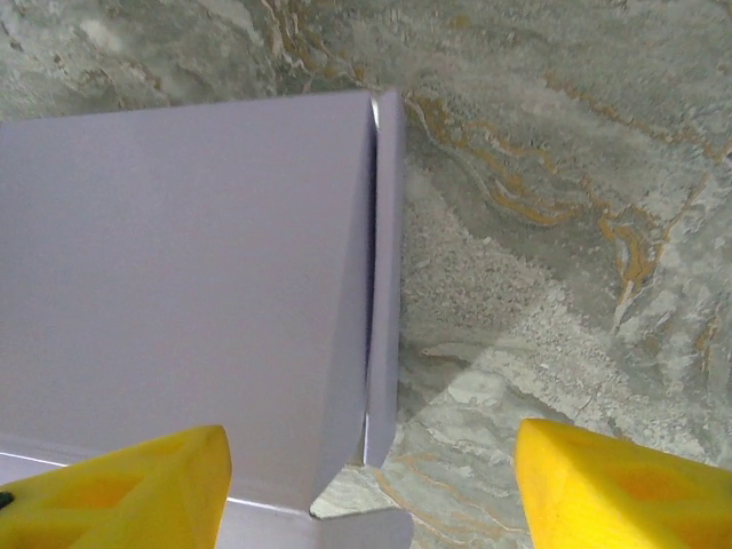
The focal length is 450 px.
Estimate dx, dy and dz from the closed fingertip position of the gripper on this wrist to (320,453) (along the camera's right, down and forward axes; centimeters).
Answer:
(-1.5, 1.8, 4.0)

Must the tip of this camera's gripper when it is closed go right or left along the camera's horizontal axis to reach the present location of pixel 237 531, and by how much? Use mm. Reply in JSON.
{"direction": "left", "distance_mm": 40}

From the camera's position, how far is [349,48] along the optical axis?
209 mm

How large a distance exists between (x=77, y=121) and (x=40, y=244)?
6.1 centimetres

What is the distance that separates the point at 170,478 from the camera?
7.0 centimetres

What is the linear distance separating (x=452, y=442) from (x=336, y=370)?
0.277 ft

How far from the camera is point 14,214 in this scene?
0.20m

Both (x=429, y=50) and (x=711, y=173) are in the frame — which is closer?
(x=711, y=173)

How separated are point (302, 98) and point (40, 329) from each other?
0.14 metres

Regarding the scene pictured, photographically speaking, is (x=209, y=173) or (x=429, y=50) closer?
(x=209, y=173)

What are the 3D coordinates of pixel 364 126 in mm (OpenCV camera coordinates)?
(-1, -56, 169)

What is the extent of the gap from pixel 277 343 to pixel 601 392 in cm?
13.3

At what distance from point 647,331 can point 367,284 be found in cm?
11.4

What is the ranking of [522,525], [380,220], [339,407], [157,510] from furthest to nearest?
[522,525], [380,220], [339,407], [157,510]

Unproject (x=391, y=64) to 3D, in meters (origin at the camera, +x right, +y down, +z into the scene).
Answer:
(0.011, -0.096, 0.204)

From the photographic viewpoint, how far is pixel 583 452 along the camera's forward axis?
74mm

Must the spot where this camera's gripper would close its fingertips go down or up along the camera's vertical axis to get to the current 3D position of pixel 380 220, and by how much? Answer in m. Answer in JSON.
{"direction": "up", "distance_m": 0.056}

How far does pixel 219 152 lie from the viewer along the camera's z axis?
0.591ft

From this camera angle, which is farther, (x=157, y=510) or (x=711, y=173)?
(x=711, y=173)

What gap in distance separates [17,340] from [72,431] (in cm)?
5.0

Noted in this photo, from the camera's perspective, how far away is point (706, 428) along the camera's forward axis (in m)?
0.17

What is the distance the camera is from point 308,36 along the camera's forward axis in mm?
215

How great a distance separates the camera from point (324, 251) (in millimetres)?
156

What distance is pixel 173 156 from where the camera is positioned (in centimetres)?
18.6

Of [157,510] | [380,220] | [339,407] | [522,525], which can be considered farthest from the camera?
[522,525]

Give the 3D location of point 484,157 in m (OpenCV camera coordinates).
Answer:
(0.051, -0.051, 0.193)

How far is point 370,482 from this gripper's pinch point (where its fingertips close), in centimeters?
13.1
